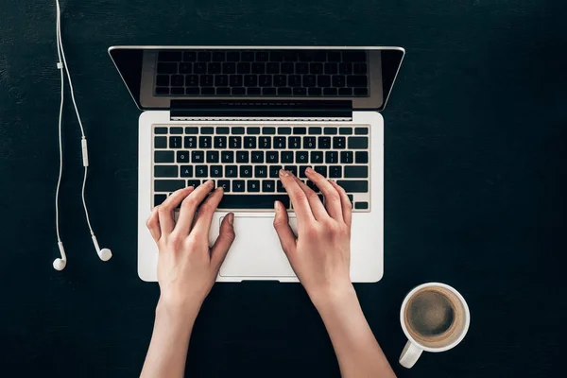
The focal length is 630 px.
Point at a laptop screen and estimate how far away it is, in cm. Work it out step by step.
Pixel: (256, 75)
Endpoints: (120, 72), (395, 75)
Size in the image = sqrt((395 - 120)^2 + (75 - 72)^2) = 275 px
Actual size ≈ 33.6 cm
Depth = focal length * actual size / size in the image = 630 * 33.6 / 275 = 77.0 cm
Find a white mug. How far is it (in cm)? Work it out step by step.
Pixel: (437, 345)
Endpoints: (402, 365), (460, 295)
Size in the image = sqrt((460 - 402)^2 + (365 - 295)^2) = 91 px
Actual size ≈ 11.0 cm
Depth = focal length * actual size / size in the image = 630 * 11.0 / 91 = 76.2 cm
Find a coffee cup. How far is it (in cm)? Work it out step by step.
Pixel: (432, 320)
Endpoints: (403, 366), (453, 288)
Size in the image = sqrt((453 - 403)^2 + (366 - 288)^2) = 93 px
Actual size ≈ 11.4 cm
Depth = focal length * actual size / size in the image = 630 * 11.4 / 93 = 77.2 cm
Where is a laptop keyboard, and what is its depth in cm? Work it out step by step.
Pixel: (260, 161)
Endpoints: (154, 161), (368, 161)
Size in the image = 368 - 154 = 214 px
Actual size ≈ 26.7 cm
Depth = focal length * actual size / size in the image = 630 * 26.7 / 214 = 78.6 cm
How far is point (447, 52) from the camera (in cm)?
80.5
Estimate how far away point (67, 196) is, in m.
0.81
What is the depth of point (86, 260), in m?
0.81
